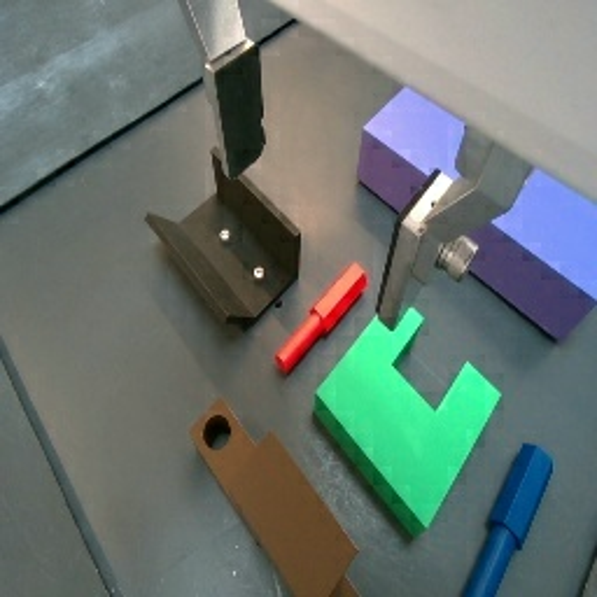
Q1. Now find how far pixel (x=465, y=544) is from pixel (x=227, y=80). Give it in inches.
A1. about 10.6 inches

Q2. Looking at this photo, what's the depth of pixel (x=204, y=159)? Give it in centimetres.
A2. about 42.5 centimetres

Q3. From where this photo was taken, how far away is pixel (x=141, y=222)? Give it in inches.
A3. about 15.1 inches

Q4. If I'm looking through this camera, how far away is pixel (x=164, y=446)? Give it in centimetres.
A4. about 28.3 centimetres

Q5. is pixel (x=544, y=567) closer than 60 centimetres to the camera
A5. yes

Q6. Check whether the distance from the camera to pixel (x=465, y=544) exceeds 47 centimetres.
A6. no

